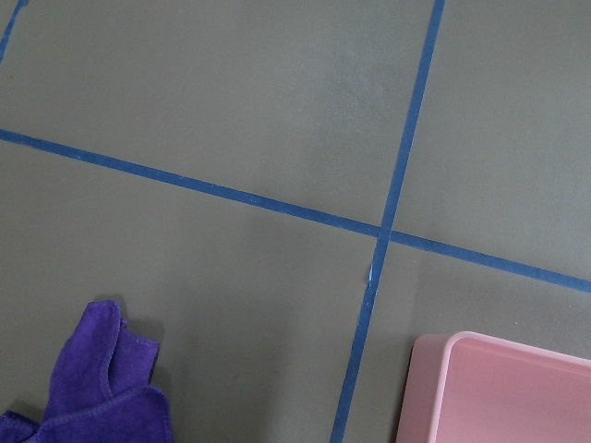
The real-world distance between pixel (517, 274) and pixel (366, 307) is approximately fourteen centimetres.
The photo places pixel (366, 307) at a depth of thirty-seven centimetres.
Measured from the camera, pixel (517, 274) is thirty-eight centimetres away.
